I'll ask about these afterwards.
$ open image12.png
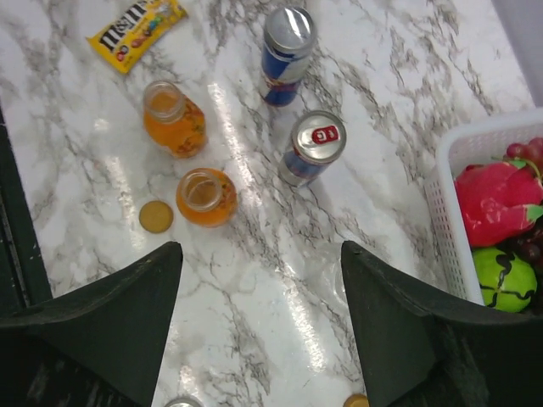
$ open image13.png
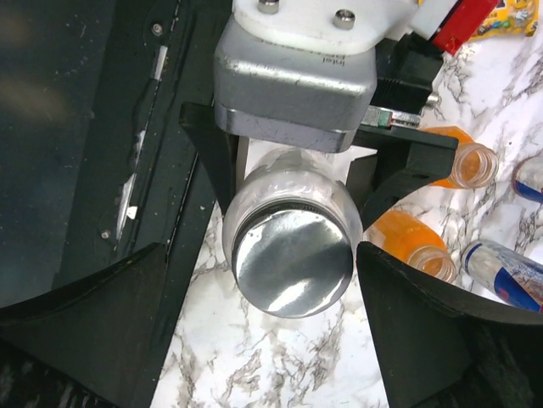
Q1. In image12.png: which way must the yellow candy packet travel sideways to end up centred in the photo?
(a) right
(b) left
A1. (a) right

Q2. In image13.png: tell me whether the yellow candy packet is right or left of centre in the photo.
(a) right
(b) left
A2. (a) right

